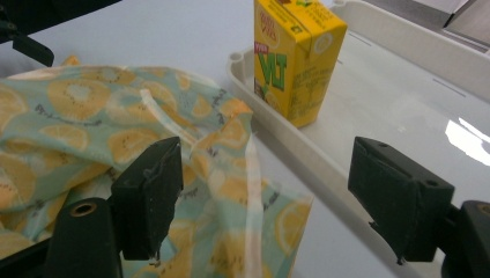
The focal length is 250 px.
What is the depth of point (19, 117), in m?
0.182
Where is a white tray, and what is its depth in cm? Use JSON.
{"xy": [395, 103], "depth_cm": 26.2}
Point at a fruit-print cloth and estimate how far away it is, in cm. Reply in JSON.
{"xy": [86, 114], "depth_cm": 19.8}
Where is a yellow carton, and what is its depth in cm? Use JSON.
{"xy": [299, 31], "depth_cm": 16.1}
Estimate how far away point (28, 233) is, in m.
0.172
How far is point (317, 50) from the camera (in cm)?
17.0
